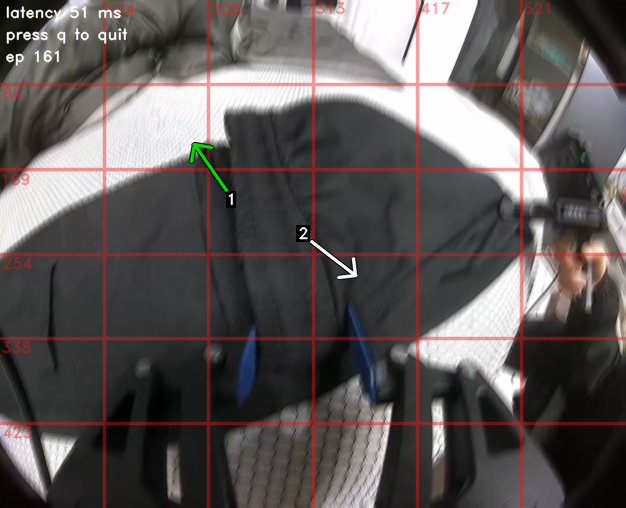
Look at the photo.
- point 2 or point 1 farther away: Point 1
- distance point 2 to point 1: 23.8 centimetres
